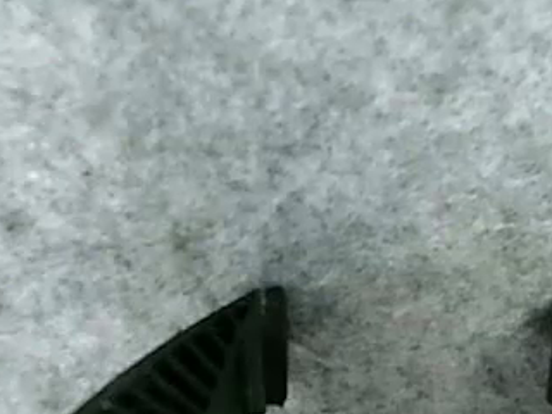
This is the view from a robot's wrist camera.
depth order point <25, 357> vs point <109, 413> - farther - Point <25, 357>
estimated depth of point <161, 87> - 130 millimeters
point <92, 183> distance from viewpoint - 138 millimeters
